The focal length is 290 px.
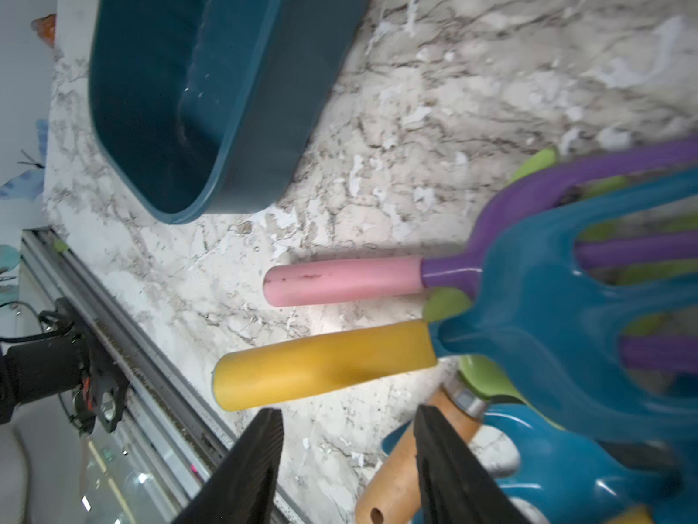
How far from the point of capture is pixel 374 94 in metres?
0.167

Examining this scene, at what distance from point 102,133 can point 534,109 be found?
0.268 metres

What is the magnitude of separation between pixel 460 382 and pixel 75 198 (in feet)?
1.674

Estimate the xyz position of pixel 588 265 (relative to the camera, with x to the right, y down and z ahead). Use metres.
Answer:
(0.085, 0.001, 0.107)

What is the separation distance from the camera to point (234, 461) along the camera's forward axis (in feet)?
0.225

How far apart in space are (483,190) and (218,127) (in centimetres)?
20.2

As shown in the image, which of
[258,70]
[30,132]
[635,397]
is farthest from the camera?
[30,132]

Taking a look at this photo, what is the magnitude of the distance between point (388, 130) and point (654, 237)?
0.389ft

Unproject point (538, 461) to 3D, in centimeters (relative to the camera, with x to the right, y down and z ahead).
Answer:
(8.1, 7.9, 12.8)

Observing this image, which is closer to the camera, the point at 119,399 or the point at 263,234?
the point at 263,234

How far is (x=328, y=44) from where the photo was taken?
156 mm

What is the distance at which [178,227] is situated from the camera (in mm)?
269

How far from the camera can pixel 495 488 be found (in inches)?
2.51

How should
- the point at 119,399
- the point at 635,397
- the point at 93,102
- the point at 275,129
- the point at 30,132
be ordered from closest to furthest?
the point at 635,397 < the point at 275,129 < the point at 93,102 < the point at 119,399 < the point at 30,132

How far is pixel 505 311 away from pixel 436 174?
2.99 inches

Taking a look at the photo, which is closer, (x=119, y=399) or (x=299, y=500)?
(x=299, y=500)

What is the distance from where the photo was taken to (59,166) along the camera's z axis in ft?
1.342

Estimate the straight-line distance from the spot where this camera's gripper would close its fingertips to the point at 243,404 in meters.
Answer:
0.054

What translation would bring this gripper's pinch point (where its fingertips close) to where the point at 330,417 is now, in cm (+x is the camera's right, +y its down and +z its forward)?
(-1.0, 4.5, 9.7)

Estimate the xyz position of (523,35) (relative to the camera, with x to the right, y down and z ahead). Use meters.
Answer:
(0.077, -0.093, 0.131)

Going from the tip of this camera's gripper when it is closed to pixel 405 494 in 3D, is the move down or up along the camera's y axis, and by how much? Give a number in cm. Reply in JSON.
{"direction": "down", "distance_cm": 5.0}

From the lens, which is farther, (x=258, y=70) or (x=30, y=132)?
(x=30, y=132)

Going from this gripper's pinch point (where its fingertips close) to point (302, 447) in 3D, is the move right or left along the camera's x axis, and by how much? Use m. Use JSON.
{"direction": "left", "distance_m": 0.031}

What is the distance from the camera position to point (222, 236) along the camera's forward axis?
237 mm

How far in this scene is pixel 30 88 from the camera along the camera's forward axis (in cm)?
44.7

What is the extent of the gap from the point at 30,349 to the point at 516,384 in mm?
478

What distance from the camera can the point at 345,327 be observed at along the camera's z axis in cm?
18.3
